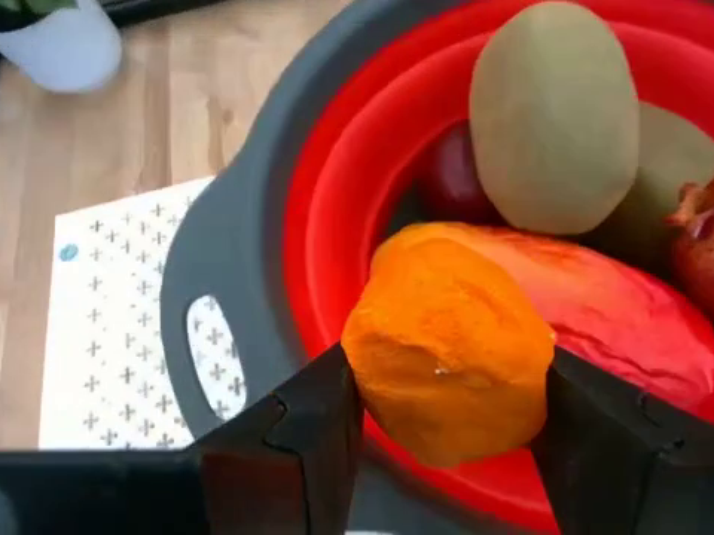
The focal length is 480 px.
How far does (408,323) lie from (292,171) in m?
0.088

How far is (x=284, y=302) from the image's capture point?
13.6 cm

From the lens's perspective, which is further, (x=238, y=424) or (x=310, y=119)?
(x=310, y=119)

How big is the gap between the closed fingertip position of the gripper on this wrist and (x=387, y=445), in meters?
0.026

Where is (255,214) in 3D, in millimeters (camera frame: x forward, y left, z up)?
(144, 30, 16)

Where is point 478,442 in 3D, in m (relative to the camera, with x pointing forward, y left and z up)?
(0.087, -0.023, -0.032)

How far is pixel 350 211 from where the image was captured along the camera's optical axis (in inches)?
6.97

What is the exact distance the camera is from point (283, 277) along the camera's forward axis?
0.141 m

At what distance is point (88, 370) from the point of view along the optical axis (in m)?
0.224

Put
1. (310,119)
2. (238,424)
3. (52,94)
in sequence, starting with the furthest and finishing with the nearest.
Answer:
(52,94) > (310,119) > (238,424)

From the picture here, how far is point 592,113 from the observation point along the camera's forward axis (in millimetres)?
130

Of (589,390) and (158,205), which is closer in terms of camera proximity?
(589,390)

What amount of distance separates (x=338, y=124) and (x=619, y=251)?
0.350 feet

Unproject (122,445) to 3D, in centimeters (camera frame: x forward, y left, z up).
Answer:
(20.8, 9.9, -7.5)

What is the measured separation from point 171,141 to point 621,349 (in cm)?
42.4

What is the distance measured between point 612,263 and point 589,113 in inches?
1.78

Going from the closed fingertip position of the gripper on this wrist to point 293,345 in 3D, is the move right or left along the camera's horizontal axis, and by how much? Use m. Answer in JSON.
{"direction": "left", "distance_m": 0.035}

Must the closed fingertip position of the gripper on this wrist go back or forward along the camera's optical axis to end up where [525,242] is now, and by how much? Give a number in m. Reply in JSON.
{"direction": "forward", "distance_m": 0.038}

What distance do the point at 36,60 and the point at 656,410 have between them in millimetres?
530

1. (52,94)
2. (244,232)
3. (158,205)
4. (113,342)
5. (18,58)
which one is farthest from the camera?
(52,94)

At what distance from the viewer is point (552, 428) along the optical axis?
8.1 cm

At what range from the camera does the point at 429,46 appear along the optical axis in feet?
0.586

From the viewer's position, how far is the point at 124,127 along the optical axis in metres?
0.464

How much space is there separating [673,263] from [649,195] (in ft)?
0.076

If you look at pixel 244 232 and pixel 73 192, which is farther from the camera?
pixel 73 192

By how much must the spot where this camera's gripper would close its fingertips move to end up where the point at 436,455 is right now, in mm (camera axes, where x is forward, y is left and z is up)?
(-19, 3, -16)

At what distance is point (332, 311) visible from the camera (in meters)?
0.151
